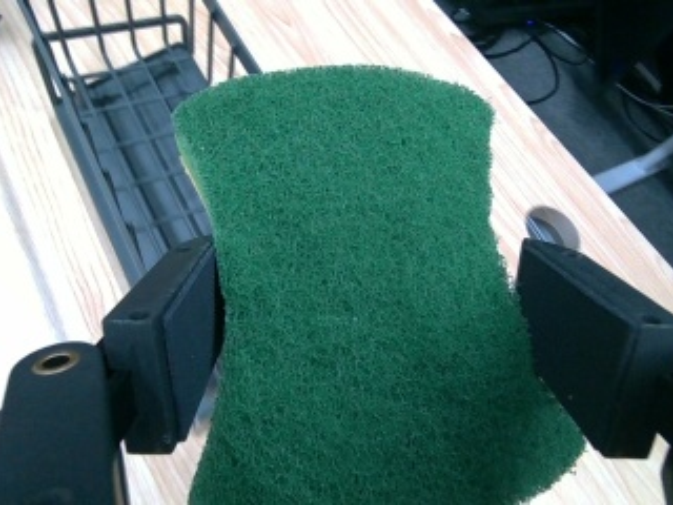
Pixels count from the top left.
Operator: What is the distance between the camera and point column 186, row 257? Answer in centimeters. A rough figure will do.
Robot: About 8 cm
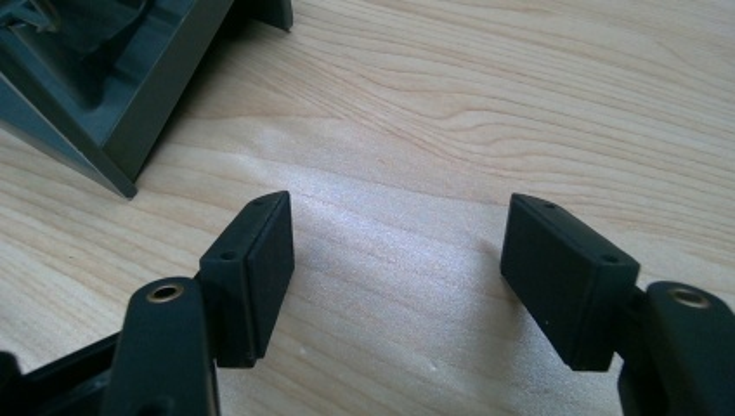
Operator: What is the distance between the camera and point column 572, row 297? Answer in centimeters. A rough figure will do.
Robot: About 7 cm
